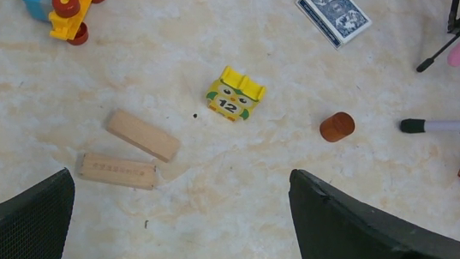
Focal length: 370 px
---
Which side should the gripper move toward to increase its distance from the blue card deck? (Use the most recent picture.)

left

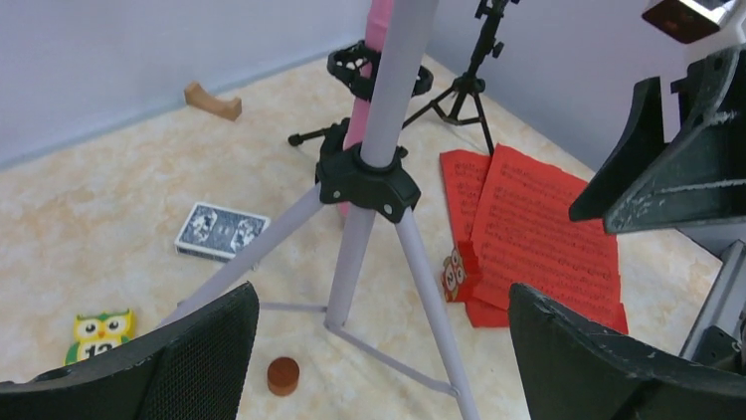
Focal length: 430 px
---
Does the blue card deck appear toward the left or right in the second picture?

left

